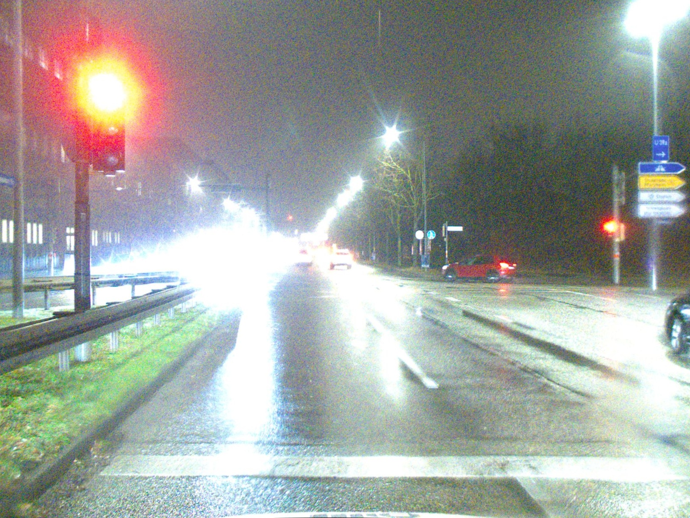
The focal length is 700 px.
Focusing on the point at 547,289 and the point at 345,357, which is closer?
the point at 345,357

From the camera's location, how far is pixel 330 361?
33.2 ft

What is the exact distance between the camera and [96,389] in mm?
6655

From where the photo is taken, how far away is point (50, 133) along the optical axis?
63.9m

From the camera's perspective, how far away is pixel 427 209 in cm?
5304

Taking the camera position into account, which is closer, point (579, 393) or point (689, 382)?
point (579, 393)

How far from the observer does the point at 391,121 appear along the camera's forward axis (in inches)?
2326

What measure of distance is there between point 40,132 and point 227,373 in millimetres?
59713

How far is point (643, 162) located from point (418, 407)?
2227cm

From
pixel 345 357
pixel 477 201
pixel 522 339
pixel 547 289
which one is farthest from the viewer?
pixel 477 201

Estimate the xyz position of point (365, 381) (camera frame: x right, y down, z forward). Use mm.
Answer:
(241, 1395, 8368)

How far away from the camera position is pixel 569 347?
11731 mm

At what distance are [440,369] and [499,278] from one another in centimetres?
2892

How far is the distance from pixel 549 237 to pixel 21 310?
49.9 m

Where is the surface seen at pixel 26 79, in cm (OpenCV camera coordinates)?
(-608, -326, 1316)

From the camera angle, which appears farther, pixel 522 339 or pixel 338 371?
pixel 522 339

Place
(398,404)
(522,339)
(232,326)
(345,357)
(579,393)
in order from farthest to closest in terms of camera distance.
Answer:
1. (232,326)
2. (522,339)
3. (345,357)
4. (579,393)
5. (398,404)

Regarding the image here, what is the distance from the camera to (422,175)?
187ft

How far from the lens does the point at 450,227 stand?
152 ft

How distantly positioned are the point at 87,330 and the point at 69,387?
57 cm

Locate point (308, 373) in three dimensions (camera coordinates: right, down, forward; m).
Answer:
(-0.47, 1.41, 9.04)

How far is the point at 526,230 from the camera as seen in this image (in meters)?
63.4

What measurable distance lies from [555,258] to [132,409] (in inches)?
1914
